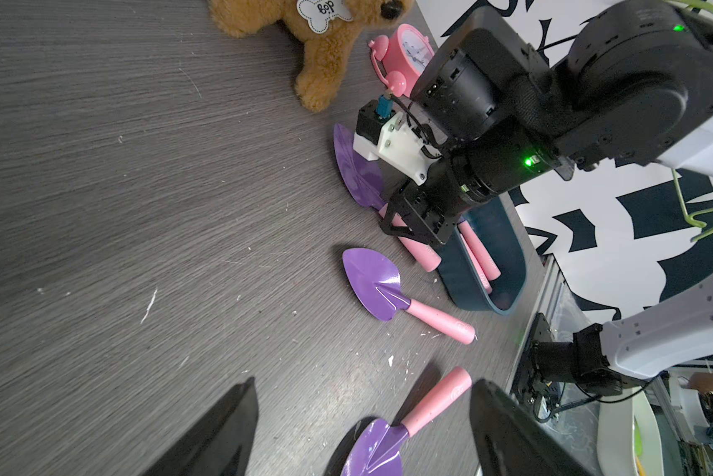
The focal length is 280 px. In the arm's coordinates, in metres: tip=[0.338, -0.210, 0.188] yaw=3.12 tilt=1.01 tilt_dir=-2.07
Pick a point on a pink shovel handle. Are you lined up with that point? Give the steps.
Pink shovel handle: pixel (456, 382)
Going straight down, the gripper lands at: (231, 379)
Offset right in the image ≈ 0.248 m
Offset up in the image ≈ -0.009 m
Image right, in the arm's axes = (cos(yaw), sin(yaw)) = (cos(3.12), sin(3.12)) = (-1.000, 0.022)
Image up, in the arm's axes = (-sin(yaw), cos(yaw)) = (-0.022, -1.000)
Move = offset right × image right + offset up × image up = 0.248 × (-1.000, 0.022) + (-0.009) × (-0.022, -1.000) = (-0.248, 0.014) m
Goal = tip + move = (0.338, -0.210) + (-0.248, 0.014) = (0.090, -0.196) m
Distance to move = √((-0.248)² + 0.014²) = 0.248 m
Lined up (within 0.02 m)? 0.248 ≥ 0.02, so no
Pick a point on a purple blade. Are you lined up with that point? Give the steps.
Purple blade: pixel (361, 173)
Going straight down, the gripper lands at: (231, 379)
Offset right in the image ≈ 0.118 m
Offset up in the image ≈ 0.223 m
Image right, in the arm's axes = (cos(yaw), sin(yaw)) = (cos(3.12), sin(3.12)) = (-1.000, 0.022)
Image up, in the arm's axes = (-sin(yaw), cos(yaw)) = (-0.022, -1.000)
Move = offset right × image right + offset up × image up = 0.118 × (-1.000, 0.022) + 0.223 × (-0.022, -1.000) = (-0.123, -0.220) m
Goal = tip + move = (0.338, -0.210) + (-0.123, -0.220) = (0.215, -0.430) m
Distance to move = √((-0.123)² + (-0.220)²) = 0.252 m
Lined up (within 0.02 m)? 0.252 ≥ 0.02, so no
